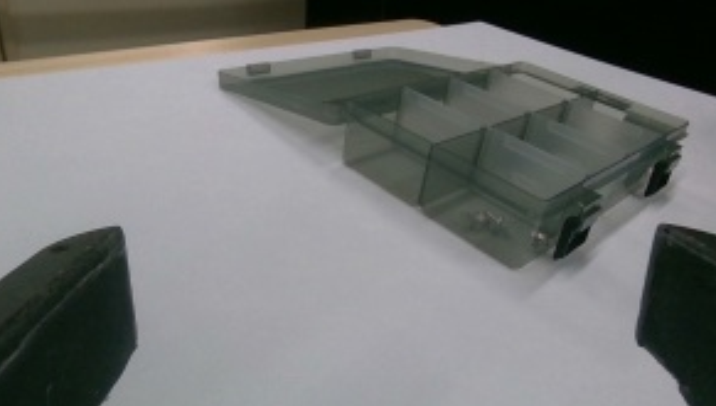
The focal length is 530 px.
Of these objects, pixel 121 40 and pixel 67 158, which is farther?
pixel 121 40

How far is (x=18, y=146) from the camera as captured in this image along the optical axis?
283mm

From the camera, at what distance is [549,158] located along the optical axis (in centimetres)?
27.6

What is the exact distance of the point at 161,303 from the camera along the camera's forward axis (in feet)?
0.667

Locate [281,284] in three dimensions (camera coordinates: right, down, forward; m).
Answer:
(-0.033, 0.034, 0.224)

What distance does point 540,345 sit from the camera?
8.52 inches

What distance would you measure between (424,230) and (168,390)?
0.493 feet

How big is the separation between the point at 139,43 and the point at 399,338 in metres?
1.558

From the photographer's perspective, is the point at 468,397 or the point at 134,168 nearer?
the point at 468,397

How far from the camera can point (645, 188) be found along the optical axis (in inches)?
13.86

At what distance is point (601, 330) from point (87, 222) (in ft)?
0.763

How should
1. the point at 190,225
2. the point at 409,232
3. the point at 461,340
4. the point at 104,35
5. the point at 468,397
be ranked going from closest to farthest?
the point at 468,397 → the point at 461,340 → the point at 190,225 → the point at 409,232 → the point at 104,35

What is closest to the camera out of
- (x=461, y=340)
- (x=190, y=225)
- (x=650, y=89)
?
(x=461, y=340)

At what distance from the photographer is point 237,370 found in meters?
0.182

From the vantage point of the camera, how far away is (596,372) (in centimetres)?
20.9

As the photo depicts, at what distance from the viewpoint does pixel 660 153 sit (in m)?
0.329

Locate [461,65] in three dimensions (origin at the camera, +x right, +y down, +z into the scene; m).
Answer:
(0.088, -0.118, 0.463)

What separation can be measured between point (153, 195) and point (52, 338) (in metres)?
0.216

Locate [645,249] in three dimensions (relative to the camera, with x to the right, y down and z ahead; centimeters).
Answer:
(15.5, 2.5, 29.4)

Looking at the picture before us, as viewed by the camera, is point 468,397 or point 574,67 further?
point 574,67

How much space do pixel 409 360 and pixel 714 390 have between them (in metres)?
0.131

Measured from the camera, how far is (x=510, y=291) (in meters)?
0.243

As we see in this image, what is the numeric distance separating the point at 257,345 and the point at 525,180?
0.558 ft
